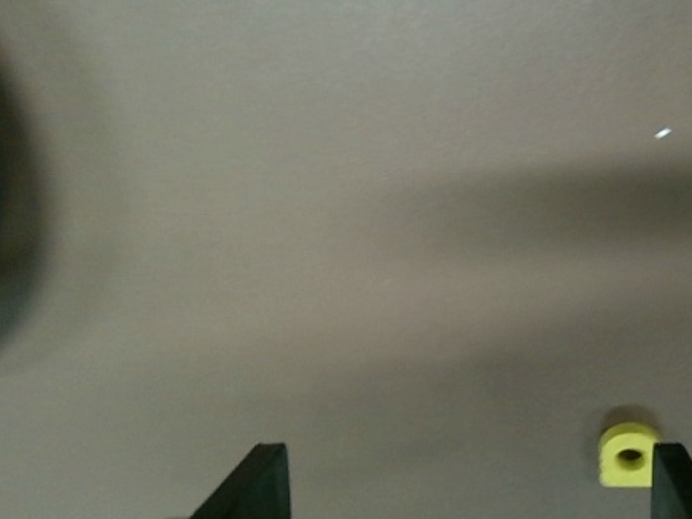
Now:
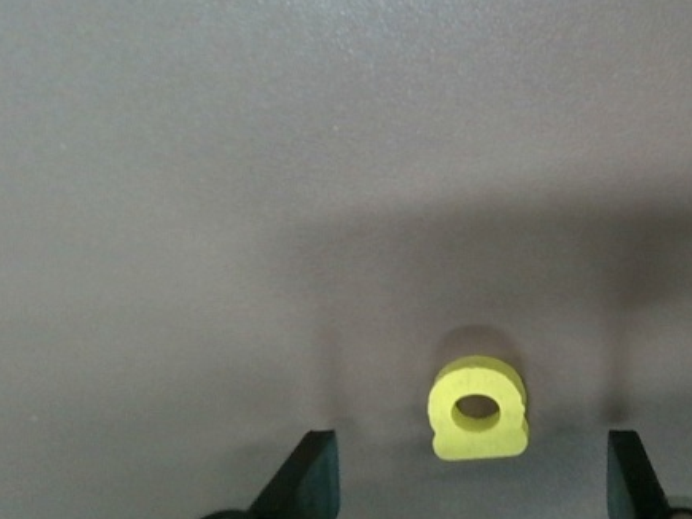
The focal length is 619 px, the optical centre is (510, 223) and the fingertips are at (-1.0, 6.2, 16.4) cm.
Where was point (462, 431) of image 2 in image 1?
[620, 470]
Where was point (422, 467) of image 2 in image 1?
[587, 488]
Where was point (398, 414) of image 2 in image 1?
[574, 454]
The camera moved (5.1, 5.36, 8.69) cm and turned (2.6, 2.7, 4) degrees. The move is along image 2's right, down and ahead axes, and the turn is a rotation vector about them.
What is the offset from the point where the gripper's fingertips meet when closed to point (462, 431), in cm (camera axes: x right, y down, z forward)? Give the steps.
Same point in image 1: (620, 470)
Lens distortion: small
Corrected for the turn = (620, 470) rotated by (-2.6, -2.7, -4) degrees = (610, 494)
Disparity in x = 610 − 462 = 148 px
Pixels from centre = 610 − 510 = 100 px
Depth = (focal length × move right − pixels from centre × move ahead) / disparity = (619 × 5.1 − 100 × 8.69) / 148 = (3156.9 − 869) / 148 = 2287.9 / 148 = 15.5 cm
Right of the camera = (x − centre x) × depth / focal length = (462 − 510) × 15.5 / 619 = -1.2 cm
Down from the camera = (y − centre y) × depth / focal length = (431 − 223) × 15.5 / 619 = 5.2 cm
From the fingertips = (right, down, depth) − fingertips = (-1.2, 5.2, 15.5) − (-1.0, 6.2, 16.4) = (-0.2, -1.0, -0.9) cm
Would closing now pinch that exact spot? maybe
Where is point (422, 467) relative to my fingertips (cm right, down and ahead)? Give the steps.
Same point in image 1: (587, 488)
Lens distortion: small
Corrected for the turn = (587, 488) rotated by (-2.6, -2.7, -4) degrees = (578, 515)
Disparity in x = 578 − 422 = 156 px
Pixels from centre = 578 − 510 = 68 px
Depth = (focal length × move right − pixels from centre × move ahead) / disparity = (619 × 5.1 − 68 × 8.69) / 156 = (3156.9 − 590.92) / 156 = 2565.98 / 156 = 16.4 cm
Right of the camera = (x − centre x) × depth / focal length = (422 − 510) × 16.4 / 619 = -2.3 cm
Down from the camera = (y − centre y) × depth / focal length = (467 − 223) × 16.4 / 619 = 6.5 cm
From the fingertips = (right, down, depth) − fingertips = (-2.3, 6.5, 16.4) − (-1.0, 6.2, 16.4) = (-1.3, 0.3, 0.0) cm
Would closing now pinch that exact spot? yes
